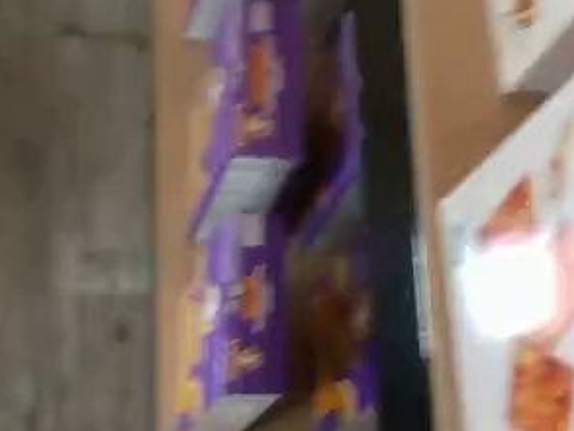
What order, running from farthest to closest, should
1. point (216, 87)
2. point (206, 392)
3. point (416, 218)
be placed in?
1. point (216, 87)
2. point (206, 392)
3. point (416, 218)

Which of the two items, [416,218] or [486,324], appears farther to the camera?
[416,218]

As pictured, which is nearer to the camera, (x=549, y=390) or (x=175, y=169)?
(x=549, y=390)

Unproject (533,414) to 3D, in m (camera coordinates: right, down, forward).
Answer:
(0.067, 0.054, 0.317)

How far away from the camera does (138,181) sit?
3.772 ft

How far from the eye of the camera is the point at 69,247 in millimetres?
1111

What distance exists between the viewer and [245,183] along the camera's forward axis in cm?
93.1

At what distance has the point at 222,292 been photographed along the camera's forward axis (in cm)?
84.6

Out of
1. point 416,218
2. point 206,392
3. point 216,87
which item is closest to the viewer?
point 416,218

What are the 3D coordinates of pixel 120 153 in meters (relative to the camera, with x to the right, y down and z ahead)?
(-0.159, -0.059, 1.156)

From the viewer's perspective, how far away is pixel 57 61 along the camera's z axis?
1177mm

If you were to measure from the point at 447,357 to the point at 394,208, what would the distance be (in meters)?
0.073

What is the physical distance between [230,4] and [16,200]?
31.2 centimetres

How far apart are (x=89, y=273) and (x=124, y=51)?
23.4cm

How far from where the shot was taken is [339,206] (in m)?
0.977

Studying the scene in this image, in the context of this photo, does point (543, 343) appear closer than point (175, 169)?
Yes

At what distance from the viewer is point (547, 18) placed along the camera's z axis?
0.383m

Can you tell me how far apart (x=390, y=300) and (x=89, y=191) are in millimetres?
747

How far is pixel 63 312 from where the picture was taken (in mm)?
1087

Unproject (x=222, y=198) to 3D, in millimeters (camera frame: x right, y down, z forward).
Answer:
(-52, -13, 961)

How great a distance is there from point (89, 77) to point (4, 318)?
0.254 metres

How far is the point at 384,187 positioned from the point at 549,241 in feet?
0.432

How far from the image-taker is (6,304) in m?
1.079
